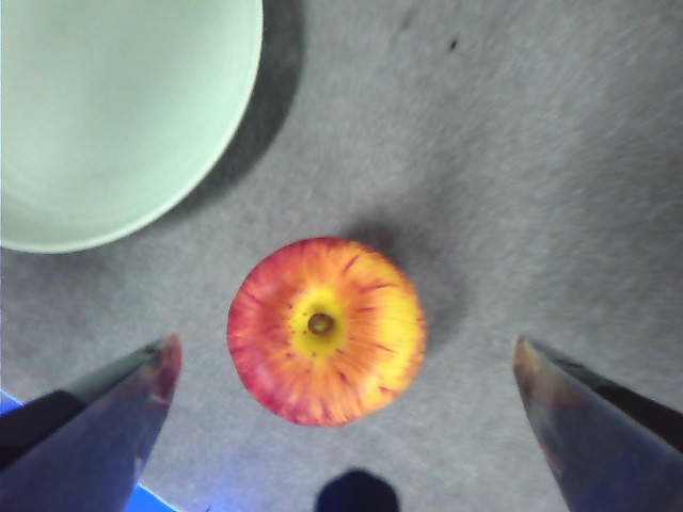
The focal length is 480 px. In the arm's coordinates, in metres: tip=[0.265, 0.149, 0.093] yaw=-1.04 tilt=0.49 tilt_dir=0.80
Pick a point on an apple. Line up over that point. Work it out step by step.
Apple: pixel (326, 332)
Going straight down, the gripper lands at: (358, 341)
Offset right in the picture ~ -0.012 m
Offset up in the picture ~ 0.002 m
Picture right, in the arm's axes = (cos(yaw), sin(yaw)) = (cos(-1.04), sin(-1.04)) = (0.506, -0.862)
Picture up, in the arm's axes = (-sin(yaw), cos(yaw)) = (0.862, 0.506)
Move = offset right * picture right + offset up * picture up = -0.012 * (0.506, -0.862) + 0.002 * (0.862, 0.506) = (-0.004, 0.011) m
Goal = tip + move = (0.265, 0.149) + (-0.004, 0.011) = (0.261, 0.160) m
Distance to move = sqrt((-0.004)**2 + 0.011**2) = 0.012 m
Lined up to begin with (within 0.02 m)? 0.012 < 0.02, so yes
